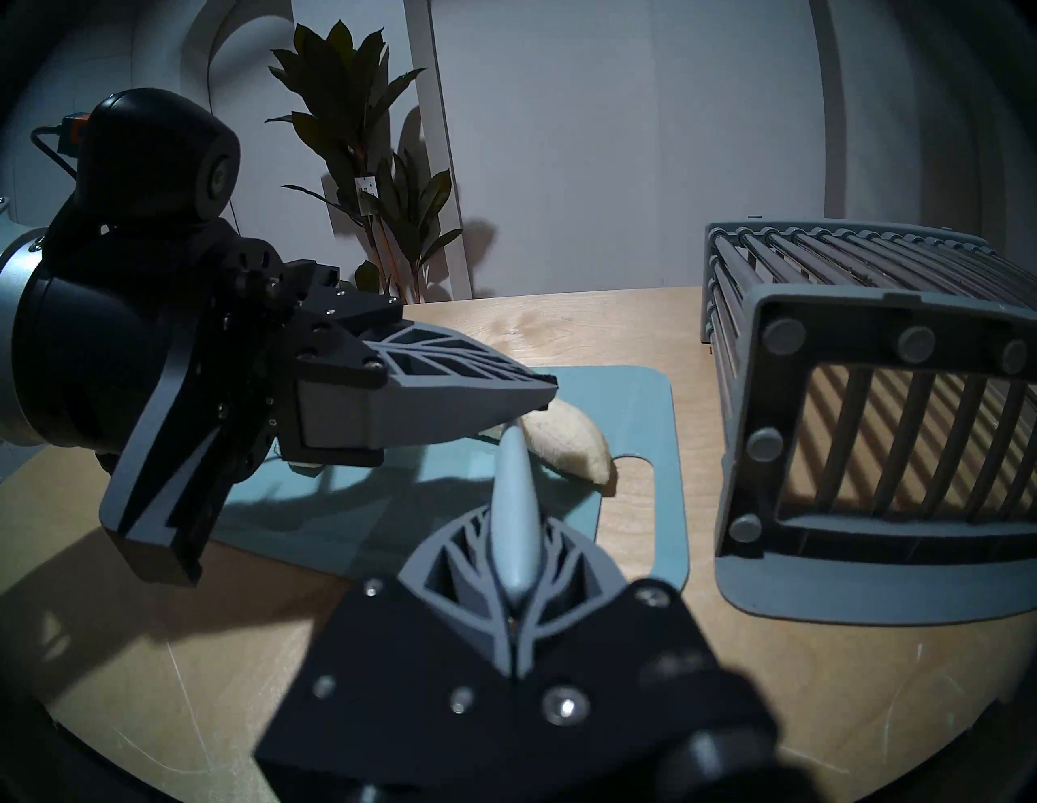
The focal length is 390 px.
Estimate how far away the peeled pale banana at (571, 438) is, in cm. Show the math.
Physical size ≈ 2.7 cm
Opposite edges: (551, 466), (588, 417)
Apparent size = √((588 - 551)² + (466 - 417)²) = 61 px
Distance from the camera = focal length × physical size / apparent size = 390 × 2.7 / 61 = 17.3 cm
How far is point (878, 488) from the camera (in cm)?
10.5
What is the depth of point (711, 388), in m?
0.23
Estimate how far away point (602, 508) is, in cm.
15.6
